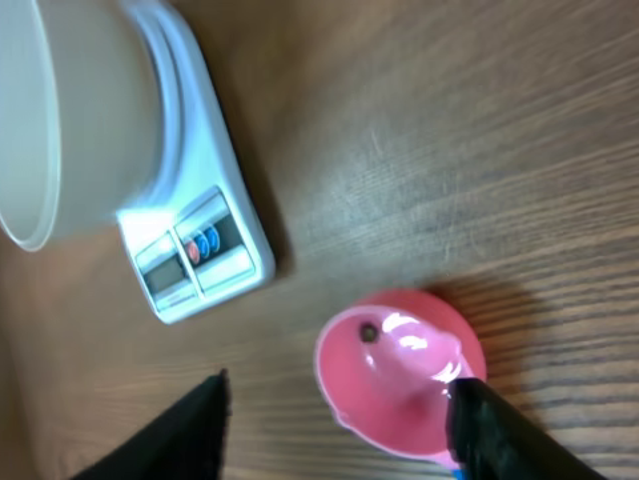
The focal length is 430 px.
> Please tell me the depth of pixel 216,155 as seen from the camera. Answer in cm.
About 26.2 cm.
> Estimate how far from the lens pixel 382,438 is. Answer in cm.
About 19.3 cm.
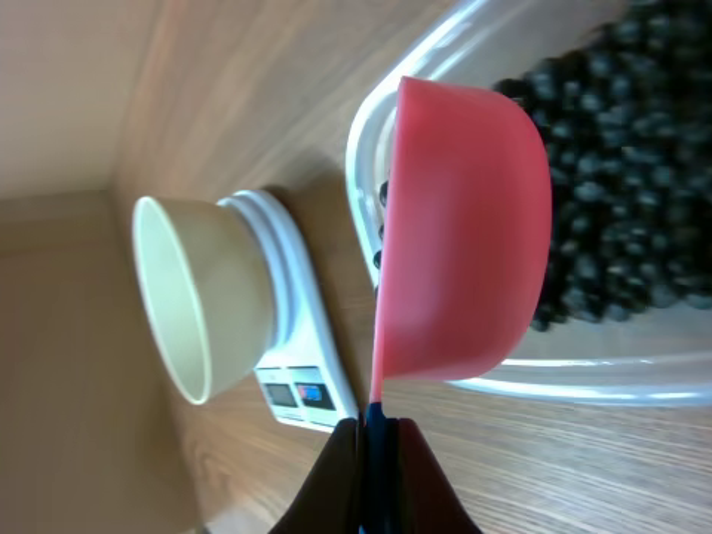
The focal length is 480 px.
> Please tell me the depth of pixel 660,116 as seen from the camera. Answer in cm.
About 13.7 cm.
> Estimate how far from the lens pixel 103,427 is. Answer in cm.
About 101.7 cm.
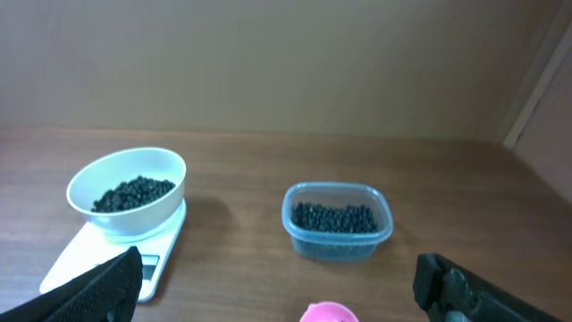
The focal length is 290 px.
> Please tell me the depth of pixel 173,292 as seen from the camera. Answer in cm.
About 40.0 cm.
> Estimate how far from the lens pixel 345,63 is. Answer in cm.
About 65.9 cm.
